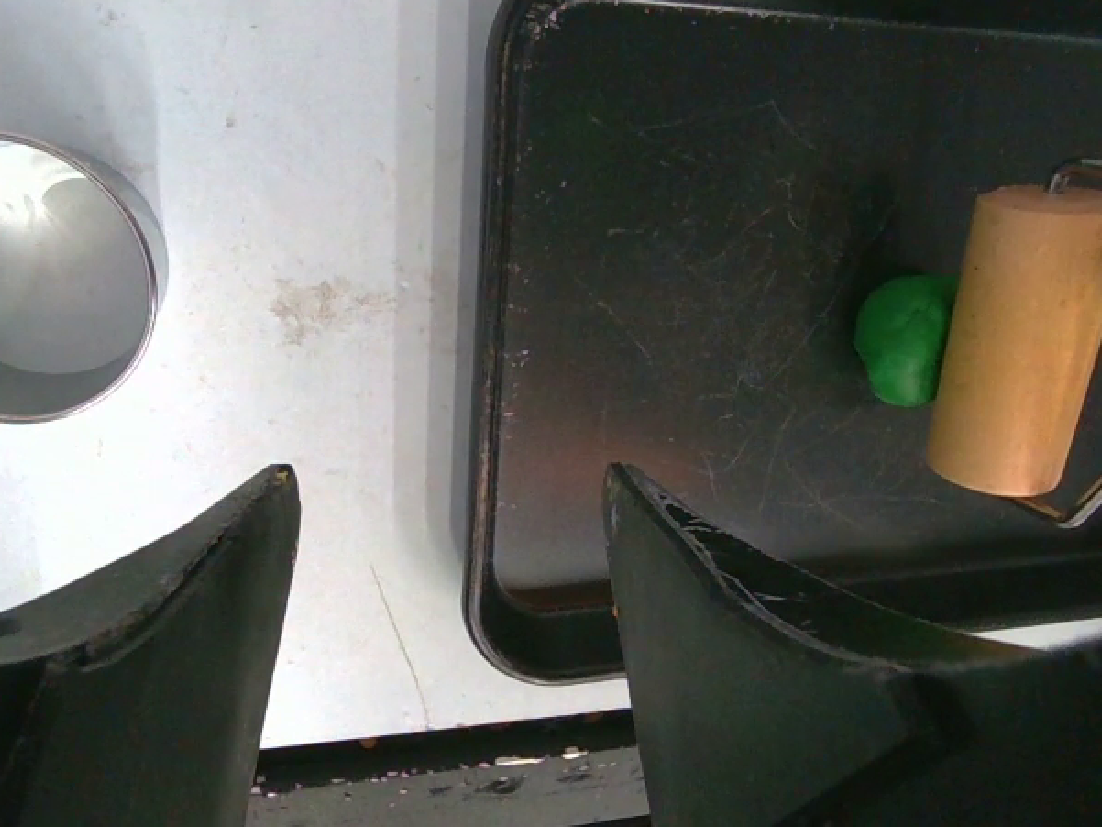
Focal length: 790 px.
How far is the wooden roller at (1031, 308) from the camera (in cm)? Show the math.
Actual size ≈ 9.5 cm
Opposite edges: (986, 493), (1061, 192)
Apparent size = √((1061 − 986)² + (493 − 192)²) = 310 px
Distance = focal length × actual size ÷ apparent size = 790 × 9.5 ÷ 310 = 24.2 cm
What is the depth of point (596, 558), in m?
0.298
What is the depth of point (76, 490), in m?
0.247
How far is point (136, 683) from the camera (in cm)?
7.4
